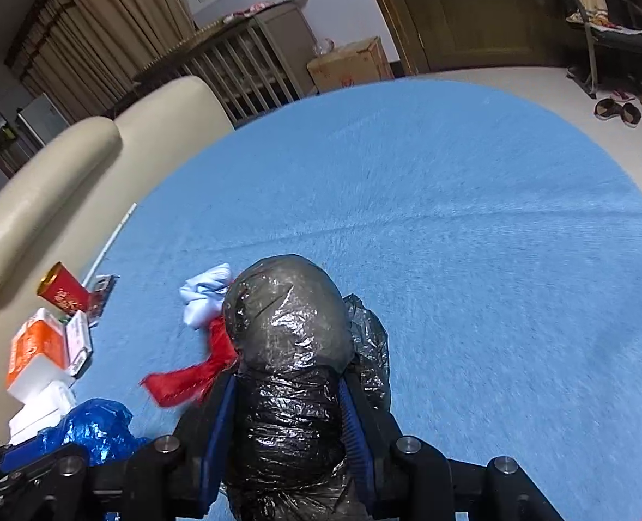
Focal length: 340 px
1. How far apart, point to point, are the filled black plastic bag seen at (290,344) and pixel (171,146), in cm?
roughly 80.8 cm
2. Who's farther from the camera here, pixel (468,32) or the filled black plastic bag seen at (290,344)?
That's pixel (468,32).
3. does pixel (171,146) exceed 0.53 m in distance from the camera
yes
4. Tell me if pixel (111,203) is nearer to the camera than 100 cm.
yes
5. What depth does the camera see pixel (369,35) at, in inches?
The depth is 78.1 in.
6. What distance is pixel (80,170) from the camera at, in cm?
About 53.4 cm.
